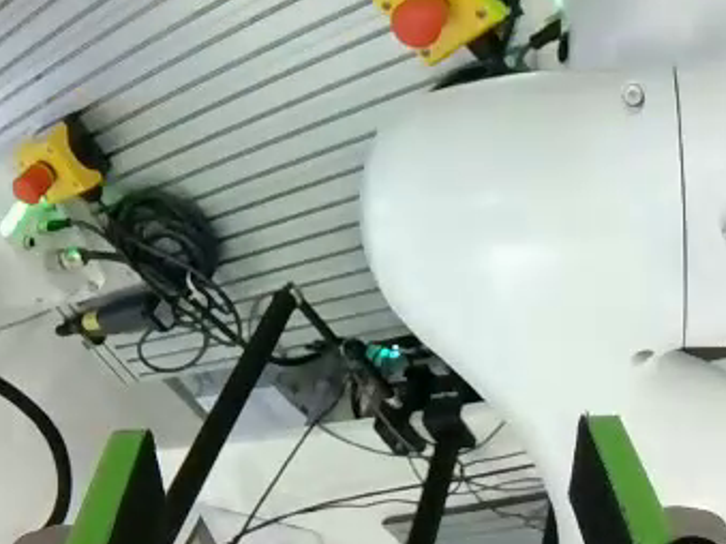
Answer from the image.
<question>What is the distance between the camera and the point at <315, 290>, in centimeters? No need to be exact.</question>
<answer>About 92 centimeters.</answer>
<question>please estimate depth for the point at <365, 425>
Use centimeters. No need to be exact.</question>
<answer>About 92 centimeters.</answer>
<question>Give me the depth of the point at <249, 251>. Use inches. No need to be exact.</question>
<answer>About 36 inches.</answer>
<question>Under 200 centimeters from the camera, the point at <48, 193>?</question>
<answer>Yep.</answer>
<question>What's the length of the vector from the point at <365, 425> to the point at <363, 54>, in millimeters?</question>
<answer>About 442 millimeters.</answer>
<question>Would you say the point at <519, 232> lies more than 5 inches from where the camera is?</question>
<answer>Yep.</answer>
